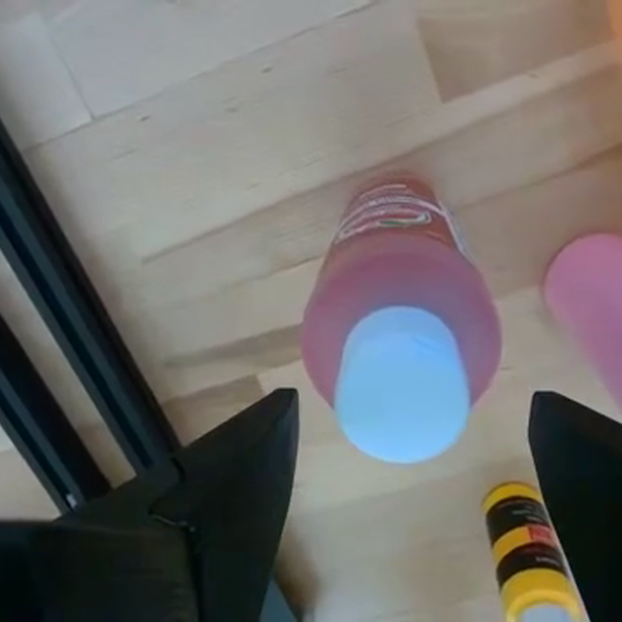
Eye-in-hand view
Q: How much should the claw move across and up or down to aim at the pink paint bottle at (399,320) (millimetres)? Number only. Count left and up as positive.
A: (2, 15)
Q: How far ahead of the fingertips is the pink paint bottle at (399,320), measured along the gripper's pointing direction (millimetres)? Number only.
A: 13
